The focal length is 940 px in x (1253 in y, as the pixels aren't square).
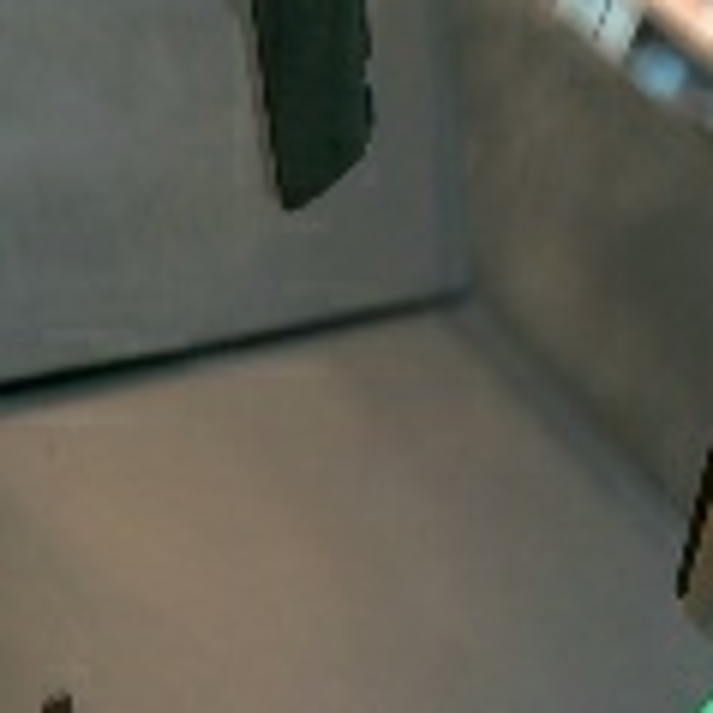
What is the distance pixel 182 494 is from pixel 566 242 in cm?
30.2

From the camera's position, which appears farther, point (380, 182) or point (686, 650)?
point (380, 182)

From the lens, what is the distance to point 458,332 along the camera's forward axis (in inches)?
23.80

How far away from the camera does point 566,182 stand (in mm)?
603

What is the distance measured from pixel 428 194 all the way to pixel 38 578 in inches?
13.65

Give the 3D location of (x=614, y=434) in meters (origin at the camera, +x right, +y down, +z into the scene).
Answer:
(0.163, 0.036, 0.578)

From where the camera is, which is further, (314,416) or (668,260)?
(668,260)

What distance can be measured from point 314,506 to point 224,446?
4.6 centimetres

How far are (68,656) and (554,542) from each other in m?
0.26

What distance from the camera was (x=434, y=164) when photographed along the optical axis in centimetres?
62.8

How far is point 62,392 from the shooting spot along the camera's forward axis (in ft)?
1.39

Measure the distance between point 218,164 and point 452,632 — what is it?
0.22m

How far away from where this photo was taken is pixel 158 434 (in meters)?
0.43

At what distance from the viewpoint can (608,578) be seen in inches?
19.06

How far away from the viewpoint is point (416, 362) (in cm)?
56.0

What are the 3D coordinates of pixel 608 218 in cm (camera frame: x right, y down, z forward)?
(15.8, -6.5, 58.5)

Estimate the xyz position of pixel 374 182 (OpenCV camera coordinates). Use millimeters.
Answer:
(12, -78, 586)

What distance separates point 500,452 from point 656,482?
0.357 feet

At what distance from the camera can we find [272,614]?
1.247 ft

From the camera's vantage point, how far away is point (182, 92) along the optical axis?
0.49 meters

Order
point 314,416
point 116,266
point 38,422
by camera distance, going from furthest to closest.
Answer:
1. point 314,416
2. point 116,266
3. point 38,422

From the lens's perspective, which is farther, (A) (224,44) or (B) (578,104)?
(B) (578,104)

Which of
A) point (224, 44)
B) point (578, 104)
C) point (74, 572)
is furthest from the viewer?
point (578, 104)
